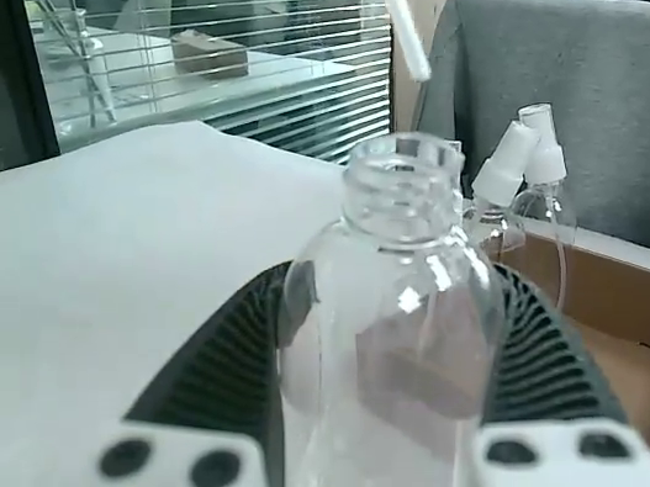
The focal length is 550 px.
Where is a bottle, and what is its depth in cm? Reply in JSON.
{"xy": [390, 323], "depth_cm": 10.5}
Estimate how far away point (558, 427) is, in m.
0.080
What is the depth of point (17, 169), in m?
0.587
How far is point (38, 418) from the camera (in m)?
0.289
